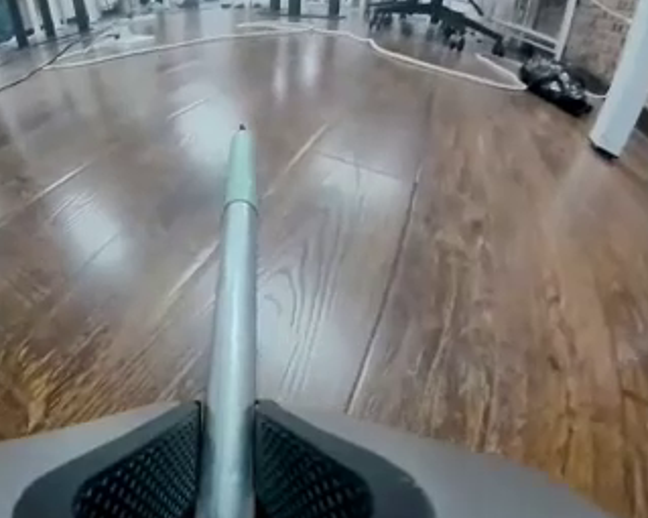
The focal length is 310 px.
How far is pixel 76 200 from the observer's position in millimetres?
181

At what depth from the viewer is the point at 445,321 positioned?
171mm

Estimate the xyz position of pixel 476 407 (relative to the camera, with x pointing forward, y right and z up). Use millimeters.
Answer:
(140, 75, -69)

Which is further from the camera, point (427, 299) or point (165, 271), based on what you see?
point (427, 299)

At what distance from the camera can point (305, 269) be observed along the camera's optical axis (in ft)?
0.581

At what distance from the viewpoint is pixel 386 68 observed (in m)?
0.601

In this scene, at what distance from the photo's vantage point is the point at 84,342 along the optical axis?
0.375 ft

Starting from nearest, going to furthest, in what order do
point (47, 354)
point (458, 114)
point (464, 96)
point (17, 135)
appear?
1. point (47, 354)
2. point (17, 135)
3. point (458, 114)
4. point (464, 96)

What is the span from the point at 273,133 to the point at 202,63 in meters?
0.371

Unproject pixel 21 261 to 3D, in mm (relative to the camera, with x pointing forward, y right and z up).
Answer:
(132, -188, -3)

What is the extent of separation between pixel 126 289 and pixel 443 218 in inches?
8.74

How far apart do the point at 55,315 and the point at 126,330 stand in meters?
0.044

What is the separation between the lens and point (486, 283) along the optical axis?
7.79 inches

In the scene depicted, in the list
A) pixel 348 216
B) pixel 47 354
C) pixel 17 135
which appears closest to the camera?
pixel 47 354

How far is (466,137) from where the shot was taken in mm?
370

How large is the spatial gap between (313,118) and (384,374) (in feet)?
0.949

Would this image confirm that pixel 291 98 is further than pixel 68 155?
Yes

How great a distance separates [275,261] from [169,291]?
0.063m

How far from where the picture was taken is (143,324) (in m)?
0.130

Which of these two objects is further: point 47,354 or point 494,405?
point 494,405

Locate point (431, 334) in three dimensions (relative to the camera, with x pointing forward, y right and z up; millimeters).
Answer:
(164, 57, -39)

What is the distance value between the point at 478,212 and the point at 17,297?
33.1cm

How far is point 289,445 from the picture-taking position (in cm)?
8.5
